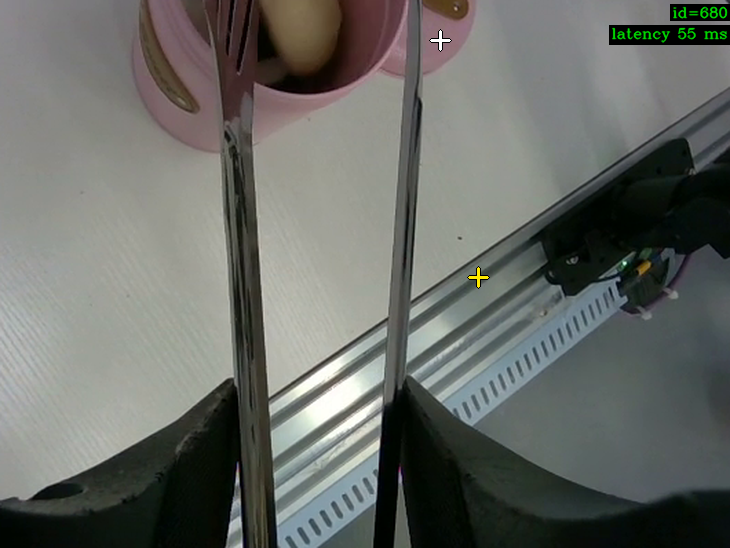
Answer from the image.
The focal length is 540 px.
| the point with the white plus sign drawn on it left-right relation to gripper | right |
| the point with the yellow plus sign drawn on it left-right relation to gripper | right |
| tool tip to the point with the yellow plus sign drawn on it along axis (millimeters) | 240 |
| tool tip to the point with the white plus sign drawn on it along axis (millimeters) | 325 |
